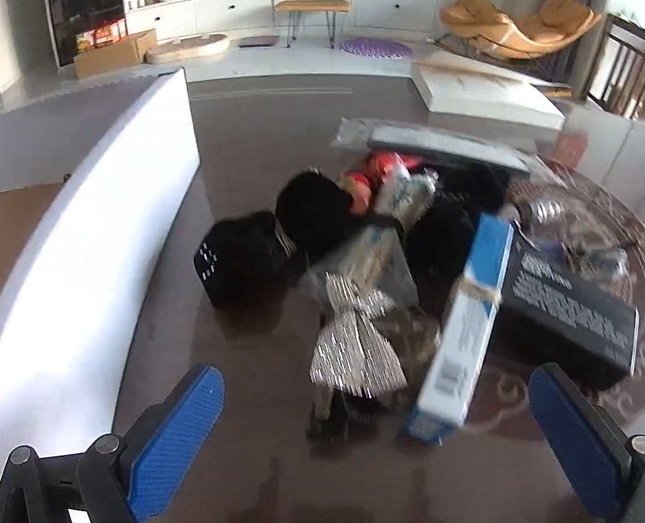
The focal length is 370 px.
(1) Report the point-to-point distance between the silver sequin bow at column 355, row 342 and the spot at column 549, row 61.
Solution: around 2.875 m
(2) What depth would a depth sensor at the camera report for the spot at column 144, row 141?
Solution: around 0.214 m
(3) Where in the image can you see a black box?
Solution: column 569, row 307
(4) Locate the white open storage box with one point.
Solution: column 87, row 218
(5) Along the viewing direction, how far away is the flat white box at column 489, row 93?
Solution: around 0.417 m
